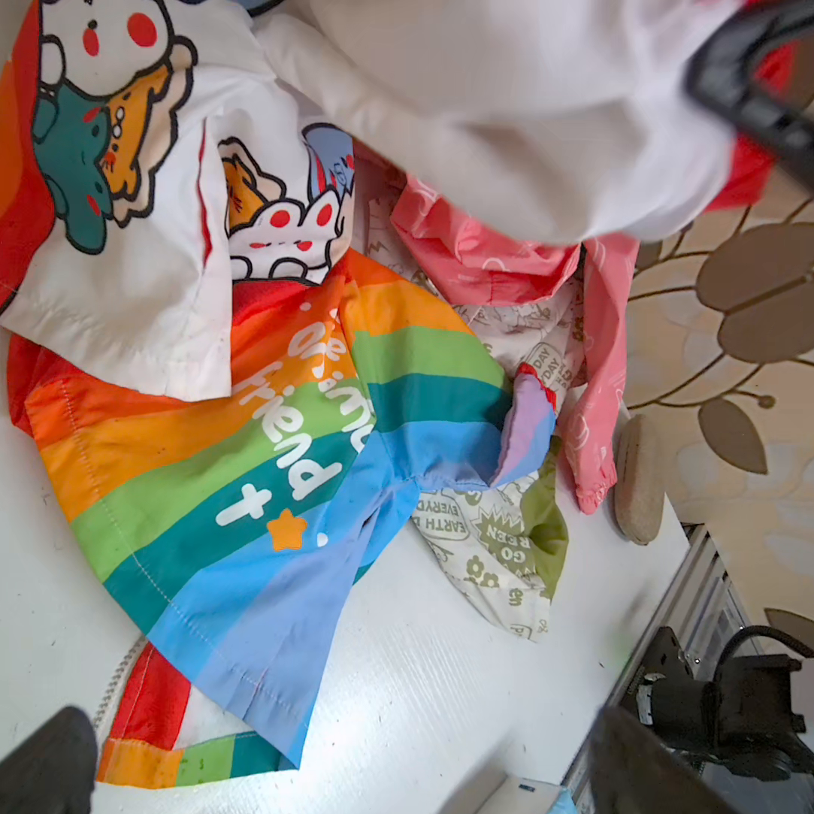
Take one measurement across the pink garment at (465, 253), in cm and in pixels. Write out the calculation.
Real size ≈ 15.7 cm
Edge pixels: (392, 223), (555, 291)
Apparent size = √((555 - 392)² + (291 - 223)²) = 177 px
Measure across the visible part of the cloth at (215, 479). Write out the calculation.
Real size ≈ 30.5 cm
Edge pixels: (117, 601), (385, 269)
Apparent size = √((385 - 117)² + (601 - 269)²) = 427 px
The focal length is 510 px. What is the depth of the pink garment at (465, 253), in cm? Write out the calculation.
Depth = focal length · real size / apparent size = 510 · 15.7 / 177 = 45.2 cm
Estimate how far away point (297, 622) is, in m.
0.331
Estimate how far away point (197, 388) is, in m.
0.268
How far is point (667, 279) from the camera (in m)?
0.658
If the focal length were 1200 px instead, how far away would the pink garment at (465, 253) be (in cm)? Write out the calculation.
Depth = focal length · real size / apparent size = 1200 · 15.7 / 177 = 106.4 cm
